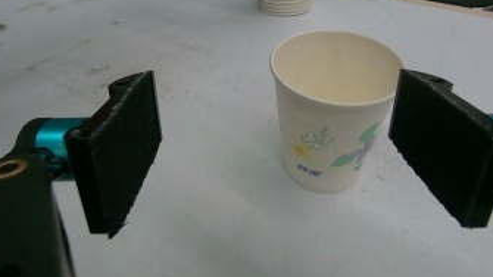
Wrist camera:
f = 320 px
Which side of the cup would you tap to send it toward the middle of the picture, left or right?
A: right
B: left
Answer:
A
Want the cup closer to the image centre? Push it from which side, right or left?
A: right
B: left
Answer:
A
